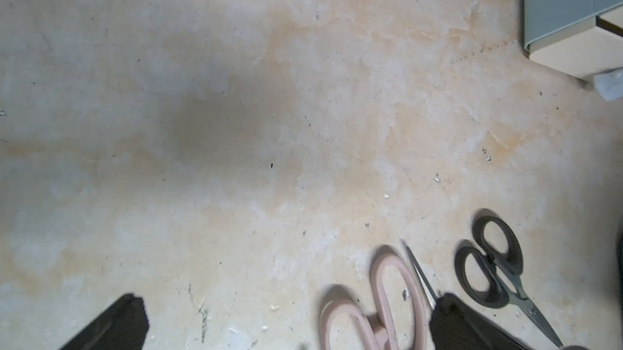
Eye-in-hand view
How much more must the gripper move forward for its fingers to be level with the black-handled scissors located at x=493, y=262? I need it in mm. Tell me briefly.
Approx. 99 millimetres.
Lateral offset direction of the black-handled scissors located at x=493, y=262 relative to the TCP: left or right? Answer in a sentence.
For the black-handled scissors located at x=493, y=262, it's right.
